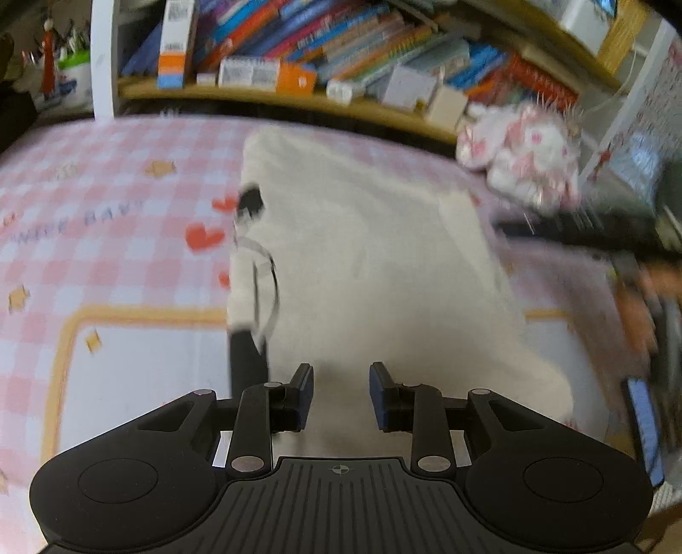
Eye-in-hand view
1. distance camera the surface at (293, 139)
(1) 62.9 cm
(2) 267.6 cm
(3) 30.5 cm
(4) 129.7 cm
(3) 30.5 cm
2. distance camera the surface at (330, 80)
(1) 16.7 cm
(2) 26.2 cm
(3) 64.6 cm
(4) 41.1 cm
(4) 41.1 cm
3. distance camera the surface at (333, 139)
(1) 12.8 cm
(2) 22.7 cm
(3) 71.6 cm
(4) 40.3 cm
(4) 40.3 cm
